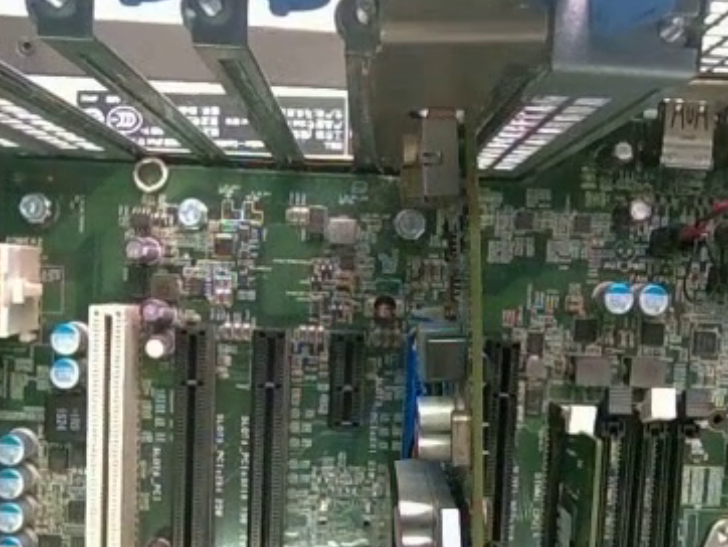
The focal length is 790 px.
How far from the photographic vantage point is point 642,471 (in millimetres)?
211

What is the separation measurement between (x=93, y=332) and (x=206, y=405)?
0.035m

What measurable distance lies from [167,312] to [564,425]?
10.7cm

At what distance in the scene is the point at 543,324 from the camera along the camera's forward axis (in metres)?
0.215

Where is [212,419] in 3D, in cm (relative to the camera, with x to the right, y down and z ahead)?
(-4.1, 4.0, 21.4)

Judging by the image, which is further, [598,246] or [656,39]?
[598,246]

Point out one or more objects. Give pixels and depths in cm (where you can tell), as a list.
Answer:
- gpu (425, 543)
- motherboard (254, 254): 21.5 cm

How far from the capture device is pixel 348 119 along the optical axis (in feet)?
0.525

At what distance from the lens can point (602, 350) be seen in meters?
0.214

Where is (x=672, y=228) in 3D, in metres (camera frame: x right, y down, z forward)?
(0.081, -0.012, 0.205)

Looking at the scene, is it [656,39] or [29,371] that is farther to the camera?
[29,371]

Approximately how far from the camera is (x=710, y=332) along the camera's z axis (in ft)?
0.703

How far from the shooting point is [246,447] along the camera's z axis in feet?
0.703

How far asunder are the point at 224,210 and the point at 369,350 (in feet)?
0.178

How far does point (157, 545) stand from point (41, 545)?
1.29 inches

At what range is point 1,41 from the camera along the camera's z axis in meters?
0.120

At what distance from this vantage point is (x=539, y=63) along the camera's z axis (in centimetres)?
11.1

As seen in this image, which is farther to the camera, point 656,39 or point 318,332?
point 318,332
